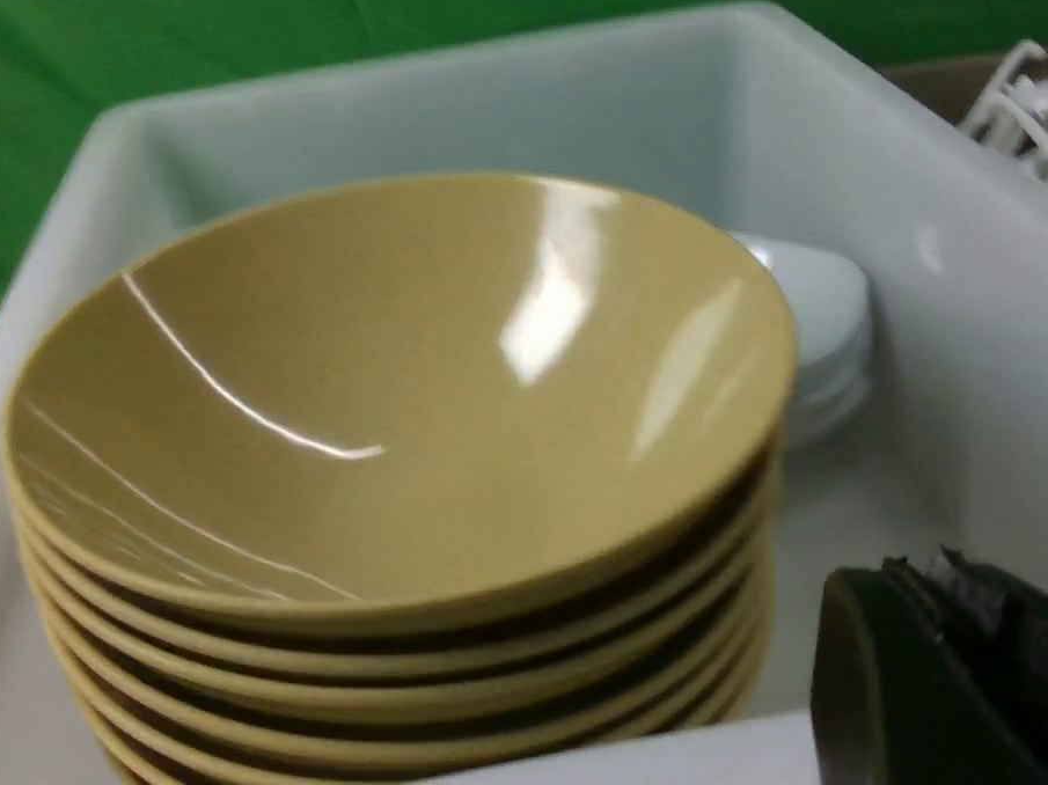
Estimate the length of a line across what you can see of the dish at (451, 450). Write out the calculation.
Actual span ≈ 20.9 cm
Opposite edges: (4, 454), (793, 360)
Span in the image = sqrt((793 - 4)^2 + (454 - 360)^2) = 795 px
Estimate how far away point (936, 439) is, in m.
0.462
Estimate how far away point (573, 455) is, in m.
0.356
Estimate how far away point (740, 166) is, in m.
0.644
